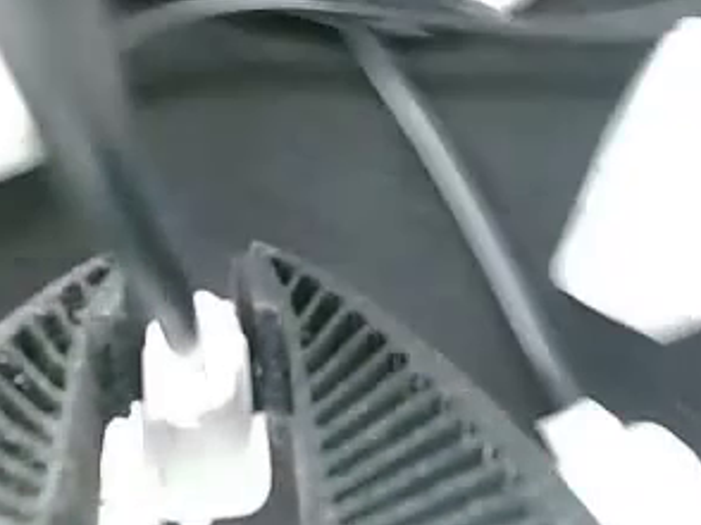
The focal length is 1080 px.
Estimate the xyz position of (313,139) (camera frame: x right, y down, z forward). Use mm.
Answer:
(-7, -25, 221)

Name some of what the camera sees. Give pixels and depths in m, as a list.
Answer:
- small white plug [177, 437]: 0.122 m
- long white block [678, 180]: 0.198 m

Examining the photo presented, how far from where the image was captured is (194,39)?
0.22m

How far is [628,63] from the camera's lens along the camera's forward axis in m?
0.23

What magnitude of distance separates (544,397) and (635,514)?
2.8 cm

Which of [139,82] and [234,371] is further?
[139,82]

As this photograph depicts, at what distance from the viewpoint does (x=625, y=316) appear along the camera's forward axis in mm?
206

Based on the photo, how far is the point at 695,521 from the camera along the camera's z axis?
0.20 metres

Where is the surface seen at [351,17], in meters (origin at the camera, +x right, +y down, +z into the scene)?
(0.000, -0.051, 0.225)

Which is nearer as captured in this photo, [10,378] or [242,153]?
[10,378]

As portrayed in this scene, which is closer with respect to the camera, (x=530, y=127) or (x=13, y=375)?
(x=13, y=375)

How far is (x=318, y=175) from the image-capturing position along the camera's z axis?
0.22 m

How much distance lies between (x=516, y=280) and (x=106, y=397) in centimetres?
11.7

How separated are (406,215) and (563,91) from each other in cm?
4.2

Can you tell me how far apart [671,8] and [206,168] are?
0.336 feet

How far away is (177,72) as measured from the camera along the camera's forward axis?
0.730 ft

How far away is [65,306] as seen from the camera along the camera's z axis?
0.12 meters

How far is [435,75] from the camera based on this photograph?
22.4 cm
